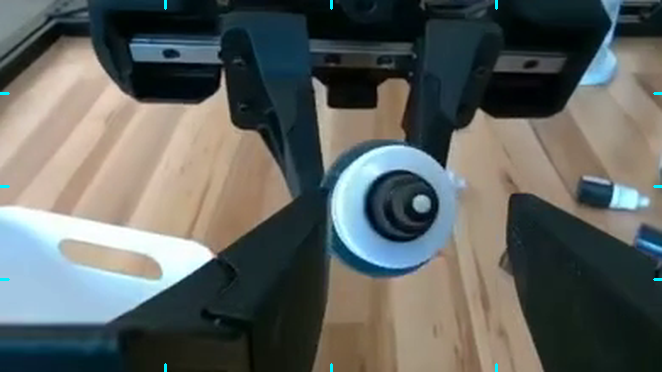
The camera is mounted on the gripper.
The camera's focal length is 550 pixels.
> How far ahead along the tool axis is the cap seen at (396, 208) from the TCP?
about 0.9 cm
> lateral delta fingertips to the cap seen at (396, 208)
left 0.7 cm
